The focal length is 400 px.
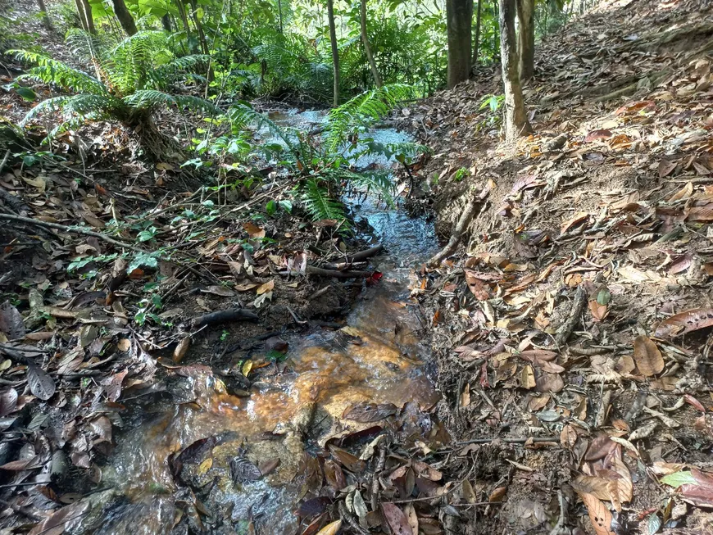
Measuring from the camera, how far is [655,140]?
3.06 meters

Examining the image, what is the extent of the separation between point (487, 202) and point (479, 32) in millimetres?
6115

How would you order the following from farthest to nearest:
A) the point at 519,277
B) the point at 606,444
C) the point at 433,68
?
the point at 433,68, the point at 519,277, the point at 606,444

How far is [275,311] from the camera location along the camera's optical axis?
3117mm

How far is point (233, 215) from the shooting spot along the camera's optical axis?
12.6 feet

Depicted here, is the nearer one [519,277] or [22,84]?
[519,277]

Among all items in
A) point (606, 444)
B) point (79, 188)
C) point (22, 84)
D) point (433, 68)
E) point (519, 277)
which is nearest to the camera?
point (606, 444)

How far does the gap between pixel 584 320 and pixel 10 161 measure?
15.6ft

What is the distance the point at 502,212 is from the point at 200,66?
698cm

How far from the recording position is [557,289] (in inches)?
98.1

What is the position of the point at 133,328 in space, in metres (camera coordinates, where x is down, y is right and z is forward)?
(0.41, -1.51, 2.71)

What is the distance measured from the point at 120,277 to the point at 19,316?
629 mm

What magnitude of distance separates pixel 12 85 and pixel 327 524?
16.1 ft

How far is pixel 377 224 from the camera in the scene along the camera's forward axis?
455 centimetres

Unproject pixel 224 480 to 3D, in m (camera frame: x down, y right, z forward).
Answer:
(1.11, -0.69, 2.08)

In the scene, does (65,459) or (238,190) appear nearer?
(65,459)

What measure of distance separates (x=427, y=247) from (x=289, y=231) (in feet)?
4.59

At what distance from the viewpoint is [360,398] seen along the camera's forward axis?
254 centimetres

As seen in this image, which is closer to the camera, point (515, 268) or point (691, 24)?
point (515, 268)

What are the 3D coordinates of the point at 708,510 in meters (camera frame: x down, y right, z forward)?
(0.87, 1.26, 1.44)

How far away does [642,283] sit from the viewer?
2184mm

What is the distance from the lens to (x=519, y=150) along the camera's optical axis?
389cm

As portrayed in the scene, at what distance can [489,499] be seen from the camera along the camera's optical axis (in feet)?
6.05
